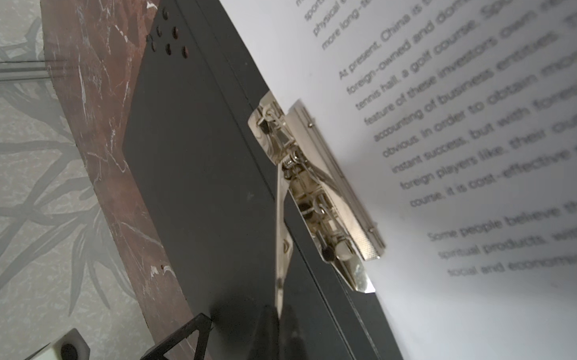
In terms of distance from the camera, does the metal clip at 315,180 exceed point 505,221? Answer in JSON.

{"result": true}

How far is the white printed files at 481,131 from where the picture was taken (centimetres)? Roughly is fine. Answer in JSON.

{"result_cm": 8}

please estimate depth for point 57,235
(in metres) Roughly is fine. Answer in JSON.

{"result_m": 0.57}

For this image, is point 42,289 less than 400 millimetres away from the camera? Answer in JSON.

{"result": false}

